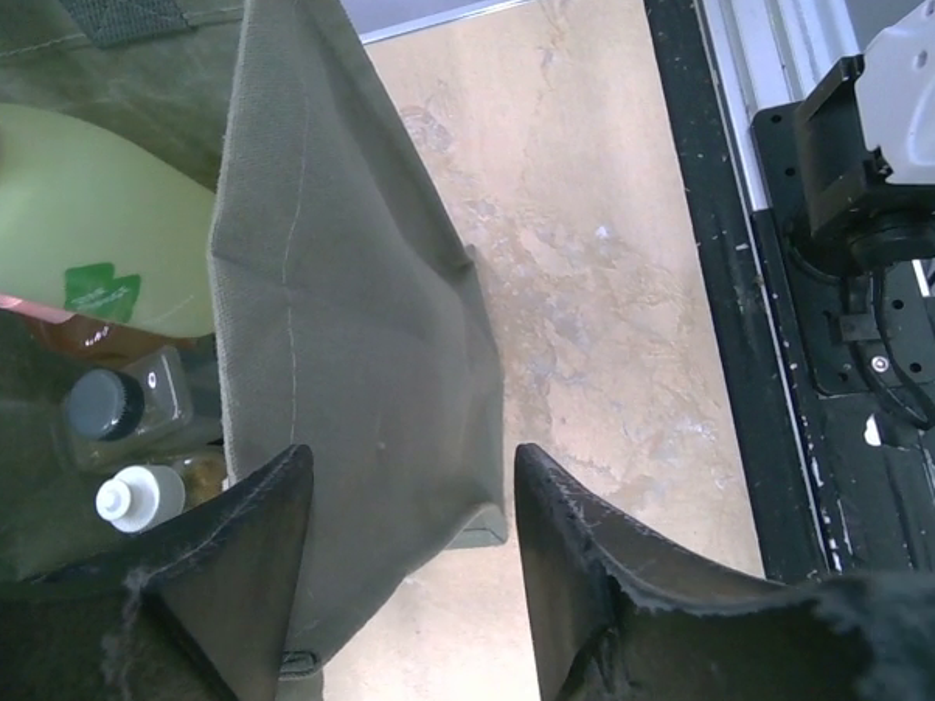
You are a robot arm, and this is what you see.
The gripper's remaining advance to be level with the pale green bottle at (81, 212) is 9.1 centimeters.
